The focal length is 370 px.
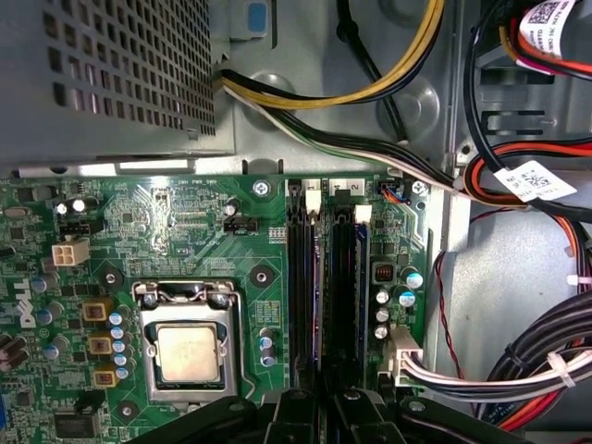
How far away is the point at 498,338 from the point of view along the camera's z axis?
0.669 feet

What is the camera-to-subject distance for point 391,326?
18.0 centimetres

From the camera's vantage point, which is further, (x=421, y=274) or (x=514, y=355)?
(x=421, y=274)

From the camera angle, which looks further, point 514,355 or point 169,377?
point 169,377

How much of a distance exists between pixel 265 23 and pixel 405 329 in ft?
0.52

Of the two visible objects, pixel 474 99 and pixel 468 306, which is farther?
pixel 468 306

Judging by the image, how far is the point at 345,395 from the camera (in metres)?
0.10

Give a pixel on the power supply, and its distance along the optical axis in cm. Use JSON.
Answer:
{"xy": [103, 75], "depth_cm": 6.0}

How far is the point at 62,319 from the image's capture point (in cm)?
18.7

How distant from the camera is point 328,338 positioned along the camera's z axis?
0.17 m

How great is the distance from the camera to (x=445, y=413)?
0.09 meters

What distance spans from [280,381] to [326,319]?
49 millimetres

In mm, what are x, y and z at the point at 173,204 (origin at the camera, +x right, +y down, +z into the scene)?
(-58, -11, 175)

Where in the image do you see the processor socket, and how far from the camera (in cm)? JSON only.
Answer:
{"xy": [190, 355], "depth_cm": 18.4}

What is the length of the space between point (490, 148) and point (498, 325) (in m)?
0.13

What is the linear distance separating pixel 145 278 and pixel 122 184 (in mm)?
47

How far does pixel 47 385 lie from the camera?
19.5 cm

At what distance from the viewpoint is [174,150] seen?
94 millimetres

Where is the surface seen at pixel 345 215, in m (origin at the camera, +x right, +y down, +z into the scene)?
(0.022, -0.005, 0.160)
